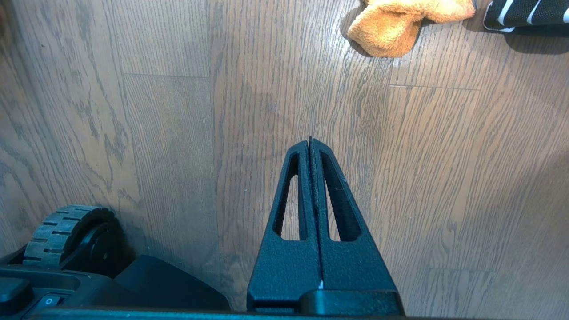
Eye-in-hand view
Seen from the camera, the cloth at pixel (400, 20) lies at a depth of 30.1 cm.
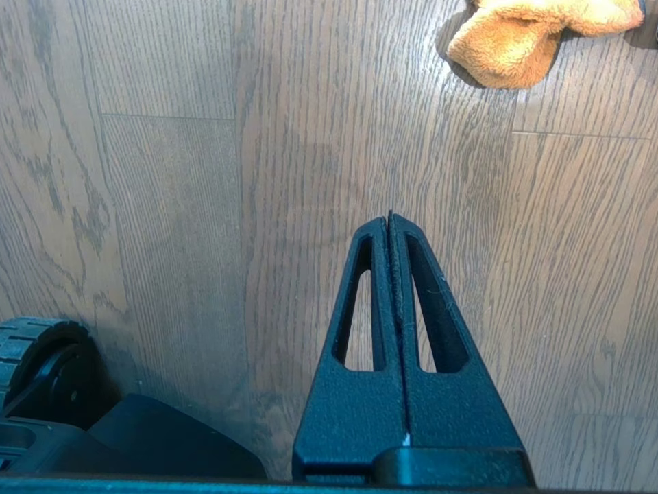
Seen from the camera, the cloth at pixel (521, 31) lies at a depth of 29.6 cm.
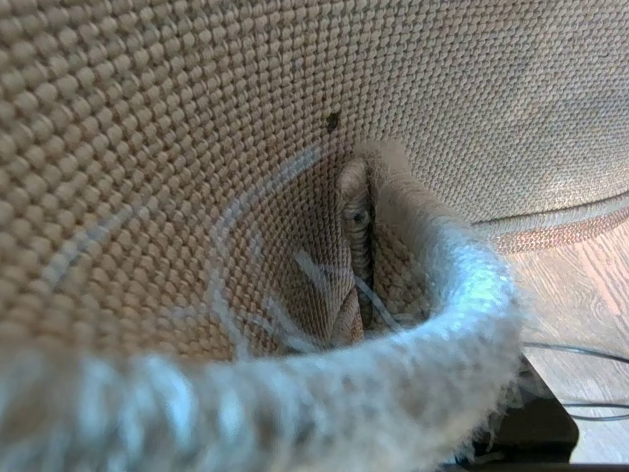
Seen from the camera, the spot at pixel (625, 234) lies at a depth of 44.5 cm.
